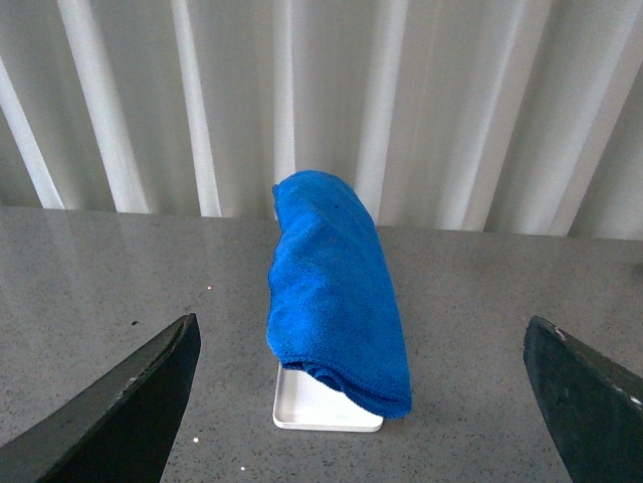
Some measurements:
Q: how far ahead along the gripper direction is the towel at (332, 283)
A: Looks like 19.7 centimeters.
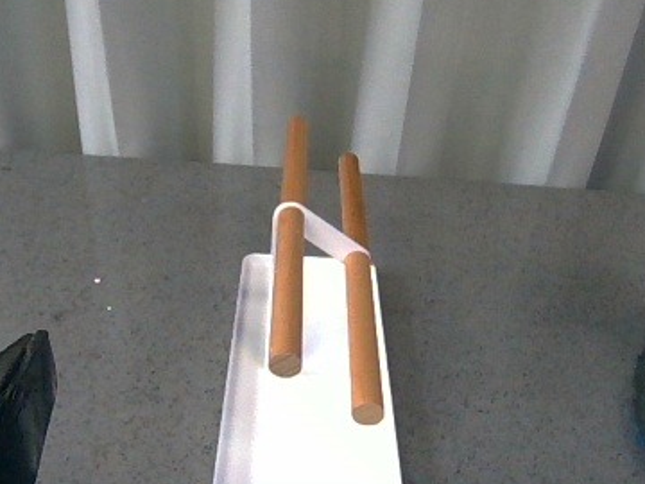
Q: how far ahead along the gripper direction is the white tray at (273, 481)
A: Looks like 20.2 centimeters.
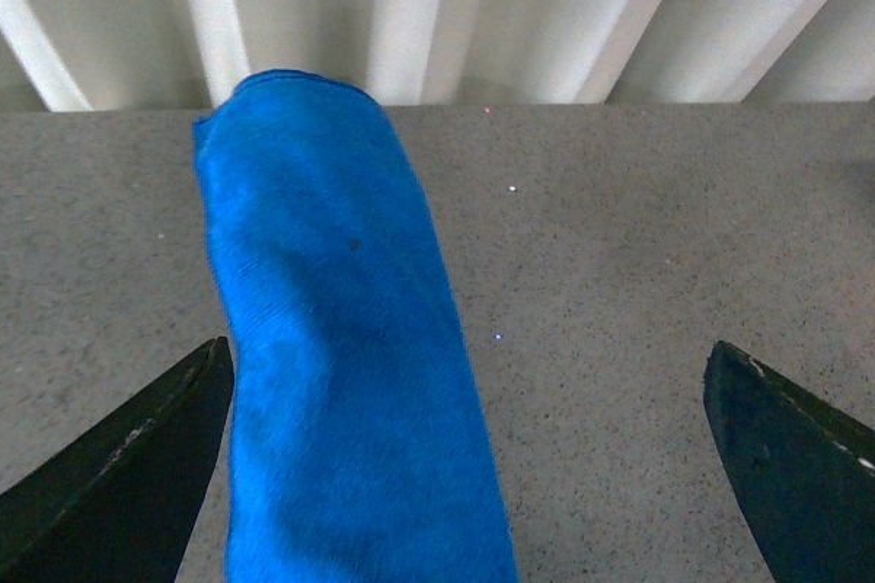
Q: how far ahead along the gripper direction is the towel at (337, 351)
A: Looks like 11.6 centimeters.
